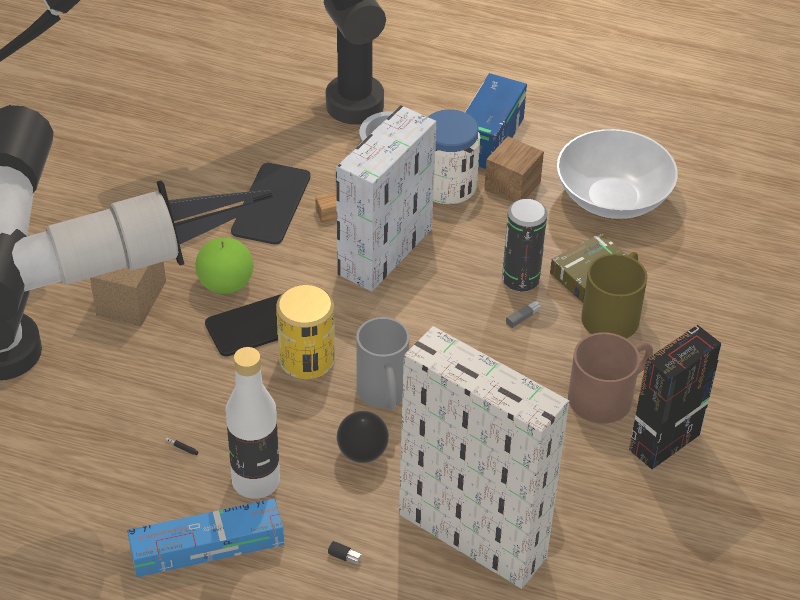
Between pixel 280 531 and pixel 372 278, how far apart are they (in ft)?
1.441

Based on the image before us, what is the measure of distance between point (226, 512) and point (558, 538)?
1.324ft

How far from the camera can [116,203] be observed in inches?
75.35

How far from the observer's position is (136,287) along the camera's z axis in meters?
2.209

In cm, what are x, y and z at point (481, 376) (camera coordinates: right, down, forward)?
(8.9, 8.3, 182.1)

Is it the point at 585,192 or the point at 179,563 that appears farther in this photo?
the point at 585,192

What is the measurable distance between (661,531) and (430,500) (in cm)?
29.2

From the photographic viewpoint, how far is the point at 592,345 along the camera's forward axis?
85.42 inches

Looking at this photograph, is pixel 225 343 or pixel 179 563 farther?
pixel 225 343

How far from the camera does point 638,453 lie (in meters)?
2.117

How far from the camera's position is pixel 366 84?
2.529 m

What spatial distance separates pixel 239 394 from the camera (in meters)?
1.952

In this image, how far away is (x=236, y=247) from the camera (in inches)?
89.44

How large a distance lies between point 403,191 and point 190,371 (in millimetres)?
374

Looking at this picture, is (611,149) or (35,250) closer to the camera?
(35,250)

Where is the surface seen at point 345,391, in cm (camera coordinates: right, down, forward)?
(-7.1, 12.0, 219.1)

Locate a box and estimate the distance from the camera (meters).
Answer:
(497,112), 2.476 meters

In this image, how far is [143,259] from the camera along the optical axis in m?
1.909
